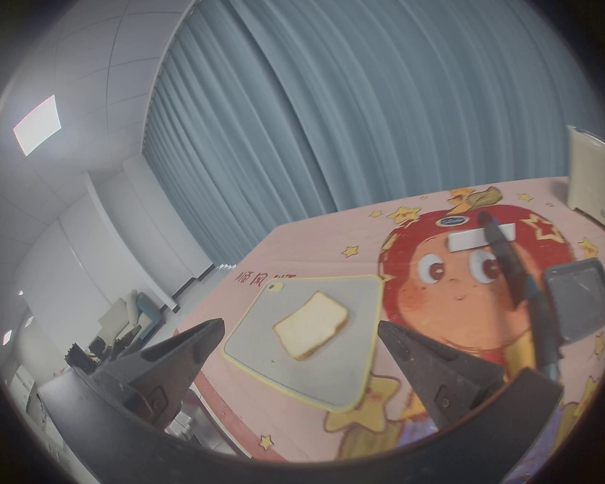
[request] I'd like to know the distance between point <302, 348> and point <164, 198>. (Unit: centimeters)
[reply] 363.4 cm
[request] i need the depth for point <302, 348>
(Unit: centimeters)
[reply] 18.8 cm
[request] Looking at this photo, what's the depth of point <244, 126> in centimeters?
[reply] 101.0 cm
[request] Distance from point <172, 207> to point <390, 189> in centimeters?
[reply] 349.5 cm
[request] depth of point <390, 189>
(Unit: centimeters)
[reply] 87.0 cm
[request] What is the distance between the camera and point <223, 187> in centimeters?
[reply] 154.7 cm
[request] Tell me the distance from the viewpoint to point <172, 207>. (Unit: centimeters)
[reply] 260.9 cm
